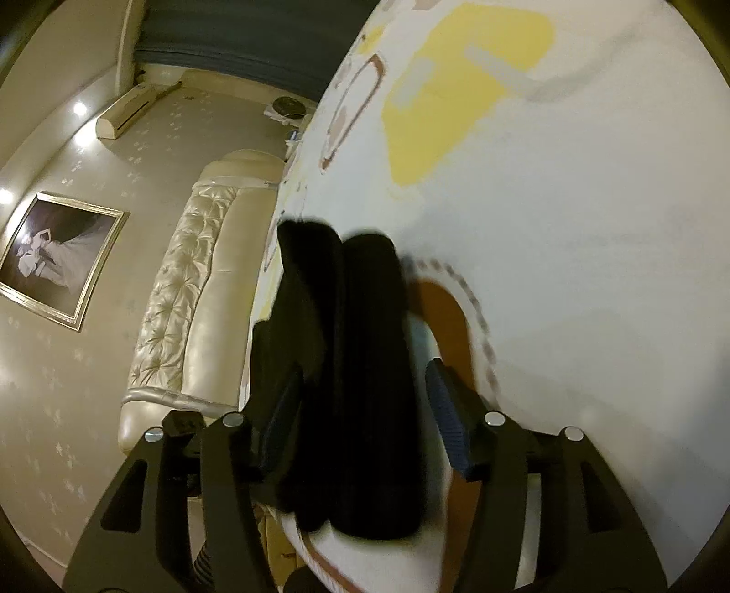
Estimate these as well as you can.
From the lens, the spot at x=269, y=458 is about 7 centimetres away.
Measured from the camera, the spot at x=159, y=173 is 161 centimetres away.
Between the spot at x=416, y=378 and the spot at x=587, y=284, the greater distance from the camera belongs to the spot at x=416, y=378.
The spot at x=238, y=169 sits 156 centimetres from the camera.
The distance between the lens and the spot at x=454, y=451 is 7 centimetres.
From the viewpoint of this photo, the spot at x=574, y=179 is 7 centimetres away.
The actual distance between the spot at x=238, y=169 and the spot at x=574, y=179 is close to 189 centimetres.
